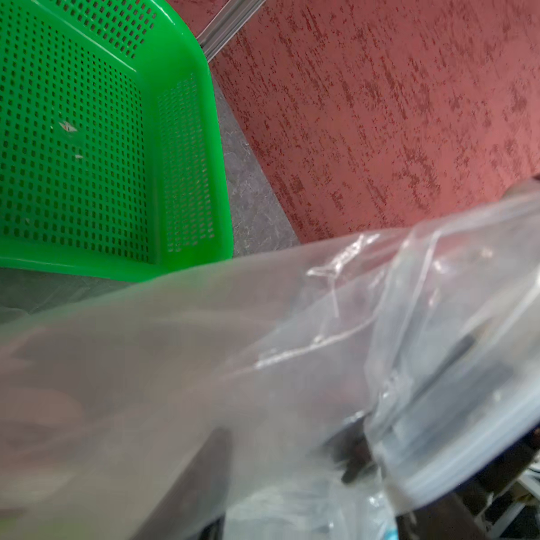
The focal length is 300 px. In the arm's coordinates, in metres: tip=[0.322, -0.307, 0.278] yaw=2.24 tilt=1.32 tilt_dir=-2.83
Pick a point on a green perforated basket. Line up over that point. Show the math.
Green perforated basket: at (52, 164)
Going straight down, the gripper lands at: (15, 487)
Error right in the picture ~ -0.096 m (as if seen from straight overhead; perspective puts the point's pixel right of the landing spot)
Error up in the picture ~ 0.251 m
Picture right, in the arm's axes = (cos(yaw), sin(yaw)) = (cos(2.24), sin(2.24)) = (-0.620, 0.784)
Picture up, in the arm's axes = (-sin(yaw), cos(yaw)) = (-0.784, -0.620)
Move = error right * picture right + error up * picture up = -0.096 * (-0.620, 0.784) + 0.251 * (-0.784, -0.620) = (-0.137, -0.231) m
Goal = tip + move = (0.322, -0.307) + (-0.137, -0.231) = (0.185, -0.538) m
Length of the move = sqrt((-0.137)**2 + (-0.231)**2) = 0.269 m
Lined up already (within 0.02 m)? 0.269 >= 0.02, so no
